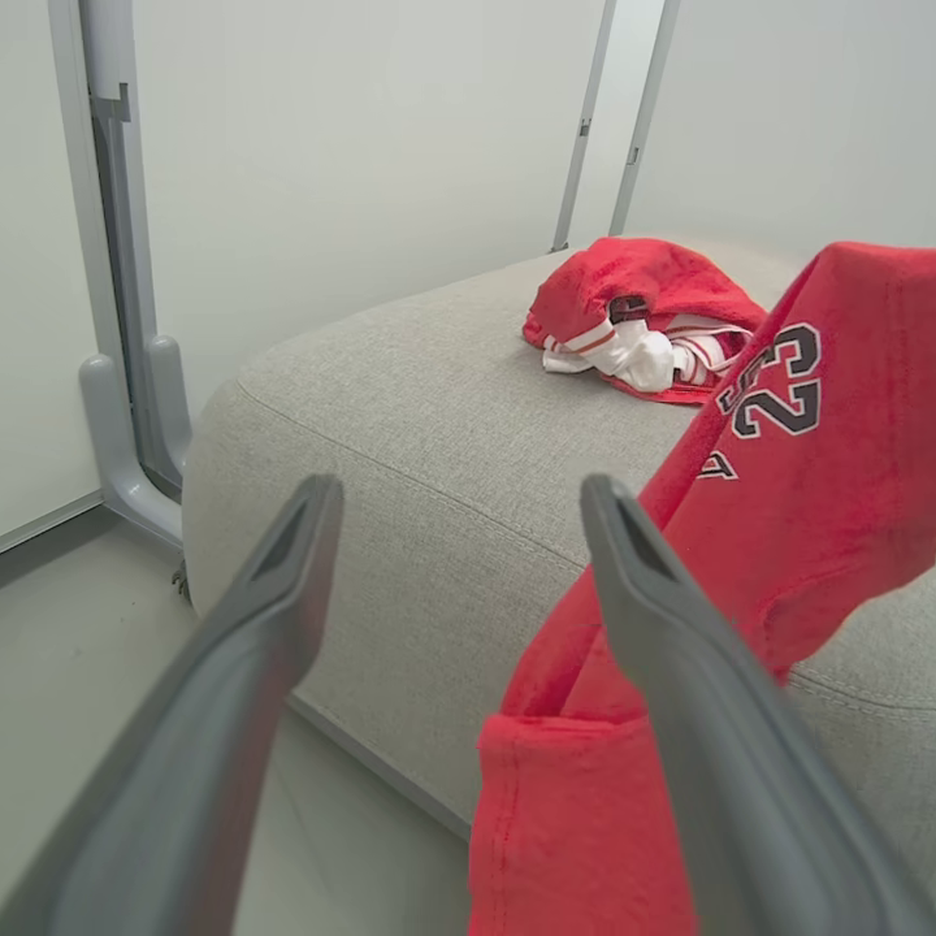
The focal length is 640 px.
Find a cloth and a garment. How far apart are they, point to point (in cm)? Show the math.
Cloth: pixel (641, 313), depth ≈ 44.5 cm
Garment: pixel (797, 495), depth ≈ 21.0 cm
Difference in the image plane ≈ 11.1 cm
Depth difference = 44.5 - 21.0 = 23.5 cm
Distance = √(difference in the image plane² + depth difference²) = √(11.1² + 23.5²) = 26.0 cm
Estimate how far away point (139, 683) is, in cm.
61.7
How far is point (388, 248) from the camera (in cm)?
100.3
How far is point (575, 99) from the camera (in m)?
1.296
